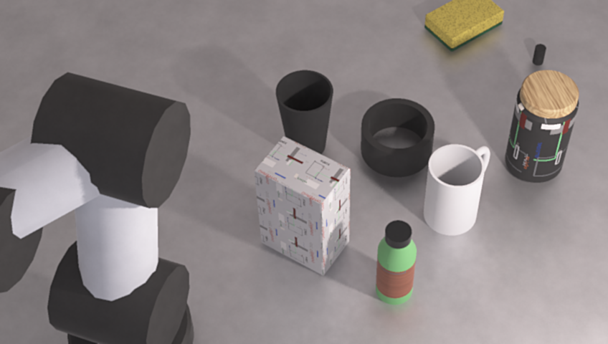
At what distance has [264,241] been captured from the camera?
130.1 centimetres

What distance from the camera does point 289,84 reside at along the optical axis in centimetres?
134.7

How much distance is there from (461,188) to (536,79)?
6.65 inches

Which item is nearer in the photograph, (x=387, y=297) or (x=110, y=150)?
(x=110, y=150)

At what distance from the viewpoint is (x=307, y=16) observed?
1.554m

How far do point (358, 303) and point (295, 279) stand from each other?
0.083 m

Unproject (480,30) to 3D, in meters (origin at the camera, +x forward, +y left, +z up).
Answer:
(1.508, -0.253, 0.203)

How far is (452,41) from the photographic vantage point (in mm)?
1486

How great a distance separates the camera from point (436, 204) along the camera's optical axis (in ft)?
4.177

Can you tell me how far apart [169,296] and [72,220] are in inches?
10.47

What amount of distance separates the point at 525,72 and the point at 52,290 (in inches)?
28.63

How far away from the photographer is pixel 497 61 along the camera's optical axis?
58.59 inches

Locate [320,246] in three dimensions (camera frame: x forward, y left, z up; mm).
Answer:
(1230, -19, -87)

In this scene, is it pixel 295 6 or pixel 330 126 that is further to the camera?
pixel 295 6

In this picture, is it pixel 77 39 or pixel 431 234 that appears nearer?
pixel 431 234

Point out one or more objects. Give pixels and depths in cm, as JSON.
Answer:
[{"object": "cap", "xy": [539, 54], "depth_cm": 146.4}]

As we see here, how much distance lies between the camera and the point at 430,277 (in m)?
1.273

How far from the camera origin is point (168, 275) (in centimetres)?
111.3
